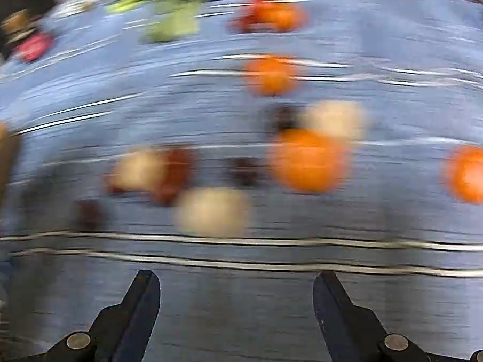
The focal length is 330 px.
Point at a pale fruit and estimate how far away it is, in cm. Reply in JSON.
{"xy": [212, 211], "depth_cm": 17.5}
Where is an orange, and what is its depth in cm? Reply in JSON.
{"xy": [307, 160], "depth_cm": 17.3}
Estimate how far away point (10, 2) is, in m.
0.936
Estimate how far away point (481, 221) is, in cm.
15.0
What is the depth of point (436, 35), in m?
0.231
